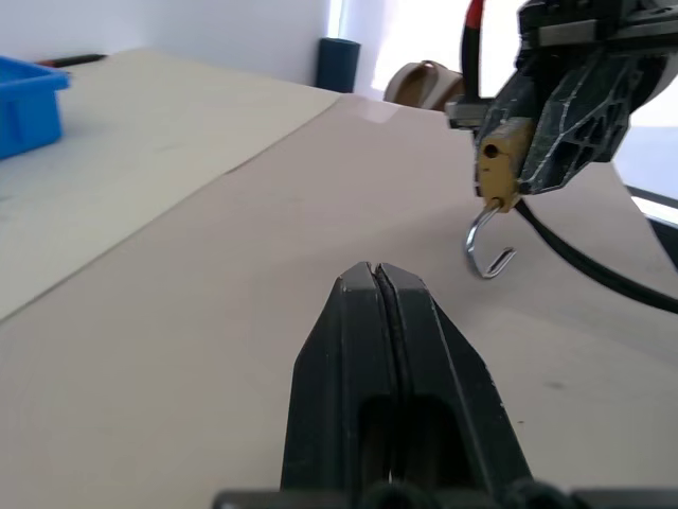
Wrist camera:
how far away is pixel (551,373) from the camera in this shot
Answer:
approximately 21.8 cm
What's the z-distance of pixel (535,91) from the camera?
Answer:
approximately 14.8 cm
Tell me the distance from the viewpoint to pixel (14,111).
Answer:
approximately 33.6 cm
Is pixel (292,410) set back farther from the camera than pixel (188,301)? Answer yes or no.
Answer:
no
